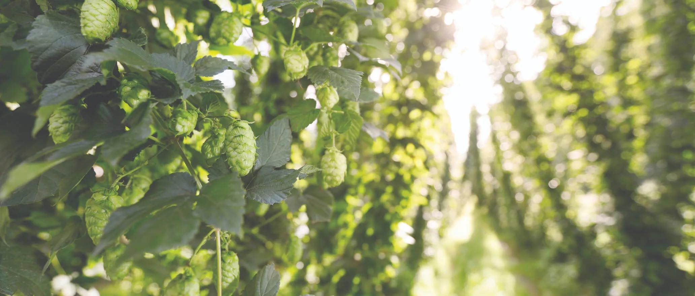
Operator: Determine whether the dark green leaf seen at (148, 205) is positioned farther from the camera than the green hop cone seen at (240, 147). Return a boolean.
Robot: false
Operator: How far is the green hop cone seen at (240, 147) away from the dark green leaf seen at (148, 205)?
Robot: distance from the green hop cone seen at (240, 147) to the dark green leaf seen at (148, 205) is roughly 8.2 centimetres
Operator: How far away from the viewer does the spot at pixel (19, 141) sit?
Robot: The range from the camera to the spot at pixel (19, 141) is 36.2 centimetres.
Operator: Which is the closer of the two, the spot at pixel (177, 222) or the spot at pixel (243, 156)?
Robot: Of the two, the spot at pixel (177, 222) and the spot at pixel (243, 156), the one nearest the camera is the spot at pixel (177, 222).
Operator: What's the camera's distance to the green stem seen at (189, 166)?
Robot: The photo places the green stem seen at (189, 166) at a depth of 35.6 centimetres.
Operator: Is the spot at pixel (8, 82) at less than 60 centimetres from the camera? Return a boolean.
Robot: true
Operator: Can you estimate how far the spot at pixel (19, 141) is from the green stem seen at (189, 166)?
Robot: A straight line from the green stem seen at (189, 166) to the spot at pixel (19, 141) would be 14.9 centimetres long.
